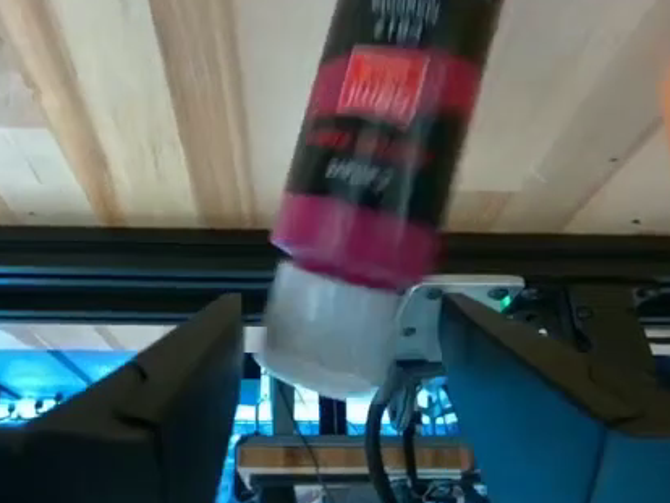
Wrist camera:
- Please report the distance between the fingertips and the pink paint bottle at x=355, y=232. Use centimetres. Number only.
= 2.0
